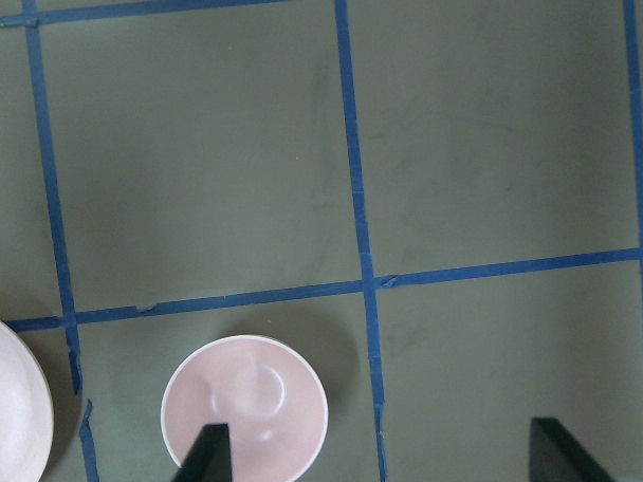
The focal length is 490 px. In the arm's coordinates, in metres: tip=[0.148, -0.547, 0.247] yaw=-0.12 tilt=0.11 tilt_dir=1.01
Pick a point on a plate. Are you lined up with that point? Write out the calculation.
Plate: at (250, 383)
Going straight down, the gripper lands at: (344, 325)
Error right in the image ≈ -0.078 m
Error up in the image ≈ -0.046 m
Image right, in the arm's axes = (cos(yaw), sin(yaw)) = (cos(-0.12), sin(-0.12)) = (0.993, -0.120)
Image up, in the arm's axes = (-sin(yaw), cos(yaw)) = (0.120, 0.993)
Move = error right · image right + error up · image up = -0.078 · (0.993, -0.120) + (-0.046) · (0.120, 0.993) = (-0.083, -0.036) m
Goal = tip + move = (0.148, -0.547) + (-0.083, -0.036) = (0.065, -0.583) m
Distance to move = √((-0.083)² + (-0.036)²) = 0.090 m
Lined up (within 0.02 m)? 0.090 ≥ 0.02, so no
